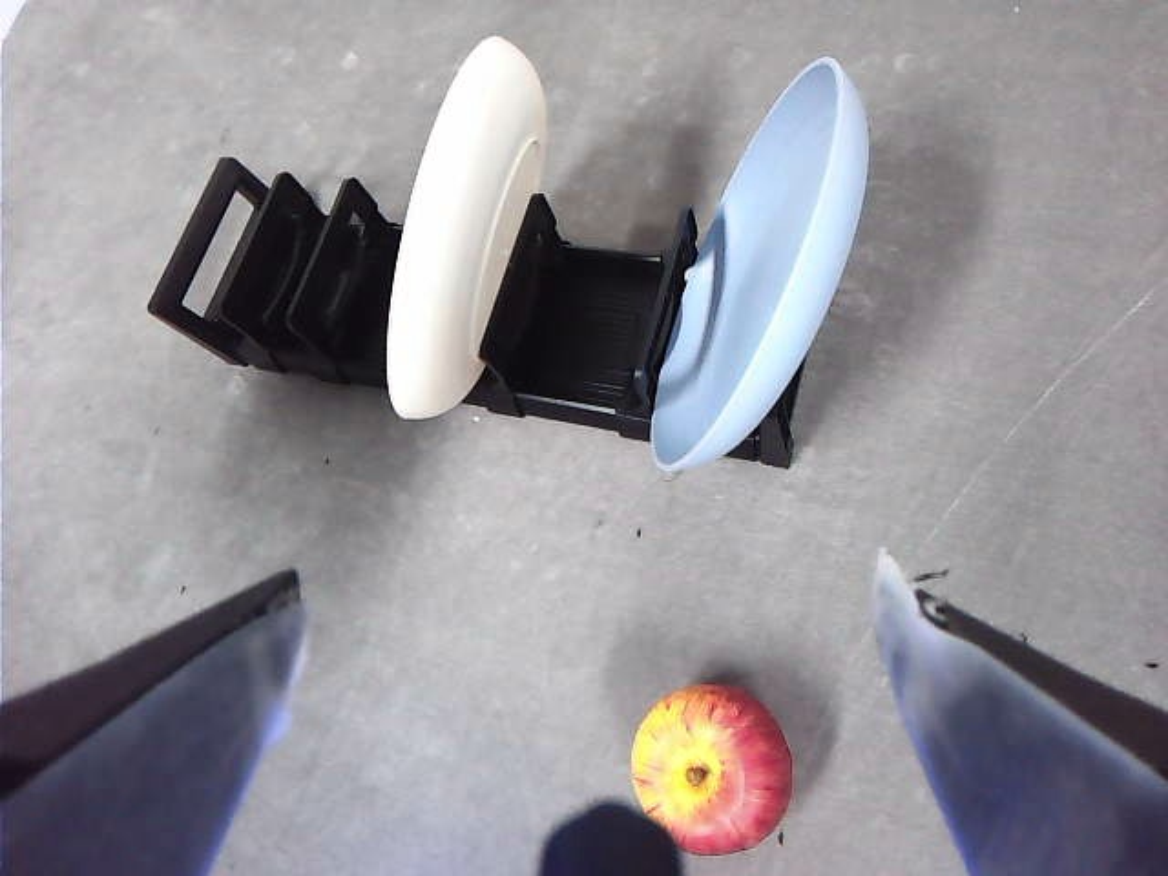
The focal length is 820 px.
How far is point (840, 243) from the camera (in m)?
0.289
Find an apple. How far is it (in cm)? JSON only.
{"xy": [727, 807], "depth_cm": 7.2}
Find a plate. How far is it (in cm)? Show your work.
Location: (480, 168)
Endpoints: (406, 416), (517, 49)
Size in pixels = sqrt((517 - 406)**2 + (416 - 49)**2) = 383 px
Physical size ~ 17.6 cm
Distance = focal length * physical size / size in pixels = 820 * 17.6 / 383 = 37.7 cm
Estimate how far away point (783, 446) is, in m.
0.426
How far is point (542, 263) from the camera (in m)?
0.504
